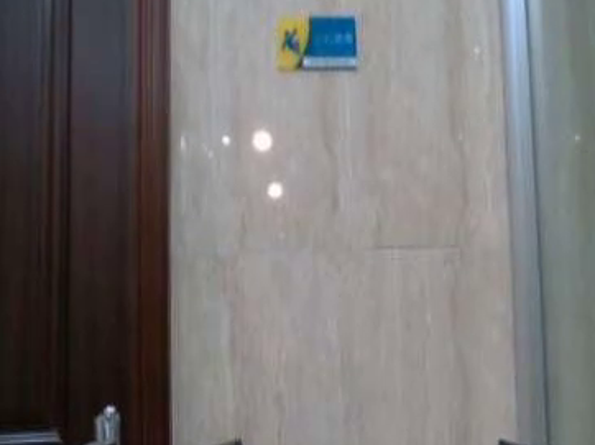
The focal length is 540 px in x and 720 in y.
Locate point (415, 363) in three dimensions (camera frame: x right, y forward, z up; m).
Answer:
(0.174, 0.757, -0.155)

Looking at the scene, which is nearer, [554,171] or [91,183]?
[554,171]

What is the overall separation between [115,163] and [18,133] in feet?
0.521

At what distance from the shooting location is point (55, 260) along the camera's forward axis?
0.881 metres

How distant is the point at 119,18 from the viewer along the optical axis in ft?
3.060

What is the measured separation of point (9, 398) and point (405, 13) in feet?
2.512

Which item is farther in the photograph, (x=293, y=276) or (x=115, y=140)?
(x=115, y=140)

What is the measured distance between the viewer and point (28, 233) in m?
0.888

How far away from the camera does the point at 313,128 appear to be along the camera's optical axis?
80.9 centimetres

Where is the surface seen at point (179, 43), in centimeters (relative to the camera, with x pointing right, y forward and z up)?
(-17.2, 82.6, 19.8)

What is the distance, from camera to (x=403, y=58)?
827 mm

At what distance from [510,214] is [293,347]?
1.180 ft

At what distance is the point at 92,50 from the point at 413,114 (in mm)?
534

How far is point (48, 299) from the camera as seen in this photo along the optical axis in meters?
0.872

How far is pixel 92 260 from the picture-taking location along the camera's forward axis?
880 mm

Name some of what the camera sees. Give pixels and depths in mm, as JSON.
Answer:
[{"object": "blue-and-yellow sticker", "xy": [319, 41], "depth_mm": 828}]

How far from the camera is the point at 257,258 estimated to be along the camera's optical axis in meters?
0.780
